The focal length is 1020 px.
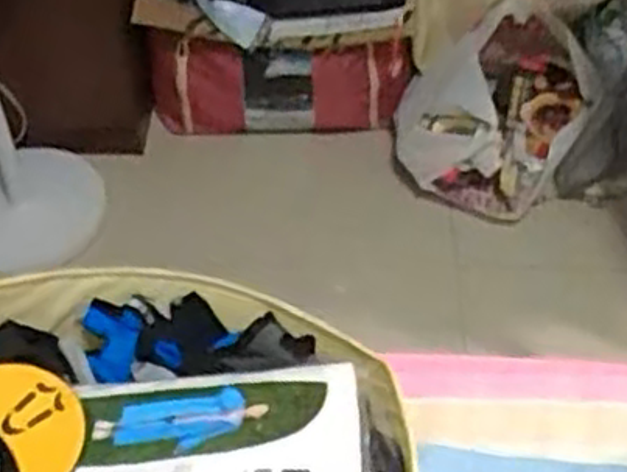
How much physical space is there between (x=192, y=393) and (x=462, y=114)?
121.8 cm

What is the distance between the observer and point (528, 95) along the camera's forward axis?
1.86 m

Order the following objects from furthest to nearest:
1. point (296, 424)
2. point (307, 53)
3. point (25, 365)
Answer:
point (307, 53) > point (25, 365) > point (296, 424)

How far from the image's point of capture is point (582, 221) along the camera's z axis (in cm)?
187.3

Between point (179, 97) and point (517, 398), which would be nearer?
point (517, 398)

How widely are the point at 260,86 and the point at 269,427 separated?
49.88 inches

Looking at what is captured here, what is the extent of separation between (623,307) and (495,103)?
1.444 feet

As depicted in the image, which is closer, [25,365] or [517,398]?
[25,365]

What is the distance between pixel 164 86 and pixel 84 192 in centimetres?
25.9

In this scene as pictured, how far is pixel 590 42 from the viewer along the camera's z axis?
1.92 metres

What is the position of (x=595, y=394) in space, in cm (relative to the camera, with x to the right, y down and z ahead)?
(25.7, 14.4, 96.4)

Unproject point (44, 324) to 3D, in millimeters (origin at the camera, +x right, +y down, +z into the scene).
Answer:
(-210, 69, 793)

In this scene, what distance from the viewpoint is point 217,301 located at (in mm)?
784

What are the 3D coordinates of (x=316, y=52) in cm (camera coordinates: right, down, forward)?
(0.6, -33.8, 186.0)

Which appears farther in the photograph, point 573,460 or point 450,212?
point 450,212

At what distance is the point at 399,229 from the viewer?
6.846 ft

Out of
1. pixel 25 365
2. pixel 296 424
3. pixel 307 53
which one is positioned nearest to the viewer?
pixel 296 424

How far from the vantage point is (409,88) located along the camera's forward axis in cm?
192.0

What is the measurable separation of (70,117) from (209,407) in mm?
1427

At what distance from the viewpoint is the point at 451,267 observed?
2078mm

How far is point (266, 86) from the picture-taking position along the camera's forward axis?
1.88 metres

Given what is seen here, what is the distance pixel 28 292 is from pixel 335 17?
1136mm

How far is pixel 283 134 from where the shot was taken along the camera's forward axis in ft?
6.82
